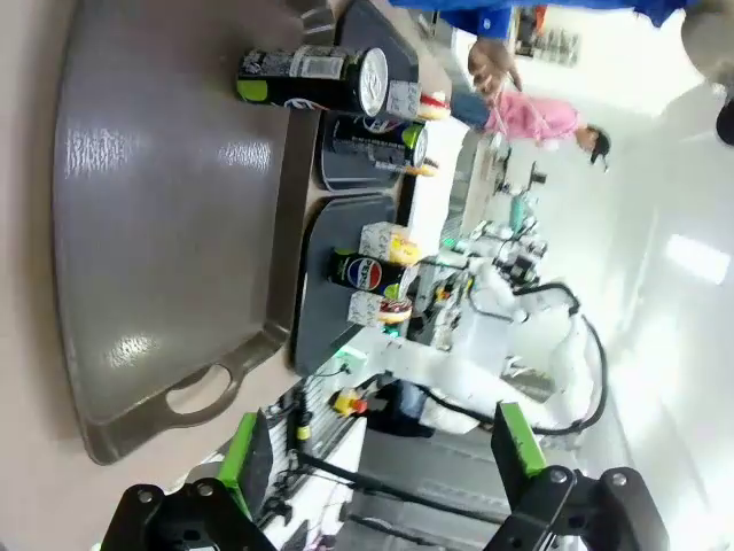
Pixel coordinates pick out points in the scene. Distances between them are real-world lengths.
How far from point (676, 394) is point (47, 243)?
=> approx. 335.8 cm
Report the depth value at point (163, 88).
=> approx. 24.6 cm
Which is nearer to us in this shot, point (67, 474) or point (47, 243)?
=> point (47, 243)
Find the depth of point (45, 501).
=> approx. 20.6 cm
What's the depth of point (676, 394) in this frame?
=> approx. 235.1 cm
depth from camera for point (711, 208)
=> approx. 242.2 cm
